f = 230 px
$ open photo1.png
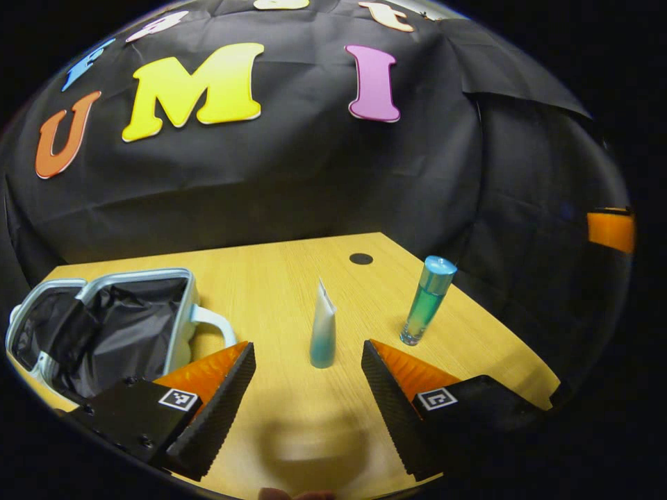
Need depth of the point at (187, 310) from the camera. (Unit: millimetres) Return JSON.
{"answer_mm": 214}
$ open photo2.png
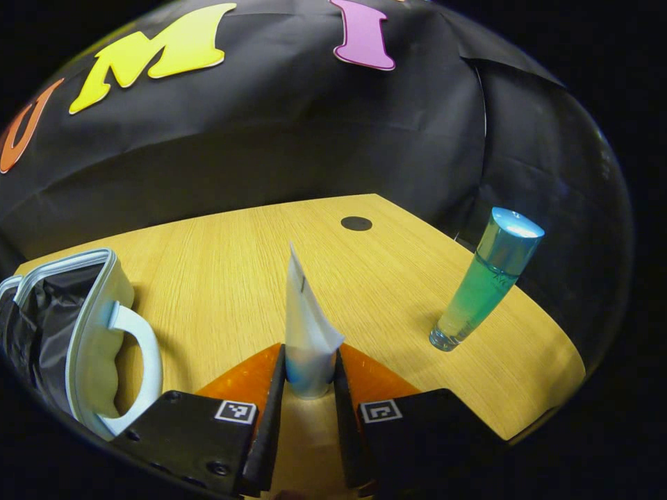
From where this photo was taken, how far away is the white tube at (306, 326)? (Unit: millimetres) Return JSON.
{"answer_mm": 104}
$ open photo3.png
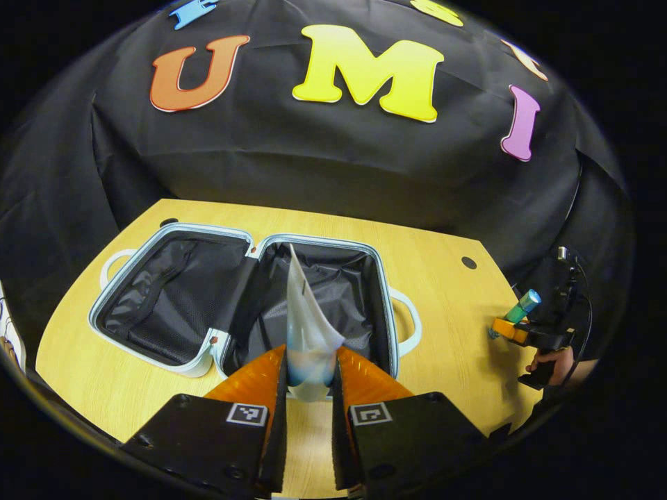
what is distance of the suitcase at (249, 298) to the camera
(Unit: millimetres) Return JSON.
{"answer_mm": 296}
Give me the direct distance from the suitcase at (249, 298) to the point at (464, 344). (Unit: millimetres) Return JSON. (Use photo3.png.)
{"answer_mm": 401}
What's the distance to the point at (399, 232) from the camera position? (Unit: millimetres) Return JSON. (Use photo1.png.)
{"answer_mm": 636}
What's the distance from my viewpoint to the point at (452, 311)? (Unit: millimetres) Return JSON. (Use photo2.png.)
{"answer_mm": 145}
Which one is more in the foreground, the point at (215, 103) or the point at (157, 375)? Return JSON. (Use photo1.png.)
{"answer": "point at (157, 375)"}
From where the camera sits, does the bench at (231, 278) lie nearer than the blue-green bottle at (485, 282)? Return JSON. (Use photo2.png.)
{"answer": false}
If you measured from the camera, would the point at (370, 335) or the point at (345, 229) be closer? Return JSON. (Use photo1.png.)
{"answer": "point at (370, 335)"}
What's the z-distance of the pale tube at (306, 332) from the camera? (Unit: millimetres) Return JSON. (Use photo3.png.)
{"answer_mm": 104}
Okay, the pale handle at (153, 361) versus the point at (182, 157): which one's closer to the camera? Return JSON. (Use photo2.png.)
{"answer": "pale handle at (153, 361)"}
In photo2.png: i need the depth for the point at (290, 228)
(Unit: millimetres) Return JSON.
{"answer_mm": 331}
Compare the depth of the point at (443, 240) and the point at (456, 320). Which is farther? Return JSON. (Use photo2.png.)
{"answer": "point at (443, 240)"}
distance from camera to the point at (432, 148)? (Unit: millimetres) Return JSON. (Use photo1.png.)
{"answer_mm": 531}
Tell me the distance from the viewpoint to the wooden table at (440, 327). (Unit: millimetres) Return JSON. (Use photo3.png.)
{"answer_mm": 366}
